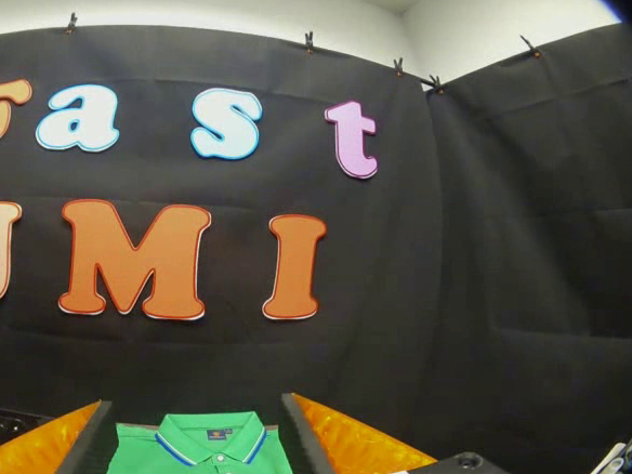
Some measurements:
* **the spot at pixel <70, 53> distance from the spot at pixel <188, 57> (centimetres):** 36.1
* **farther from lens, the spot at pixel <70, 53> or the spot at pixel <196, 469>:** spot at pixel <70, 53>
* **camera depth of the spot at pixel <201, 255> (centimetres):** 82.8
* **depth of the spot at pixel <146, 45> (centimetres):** 80.0
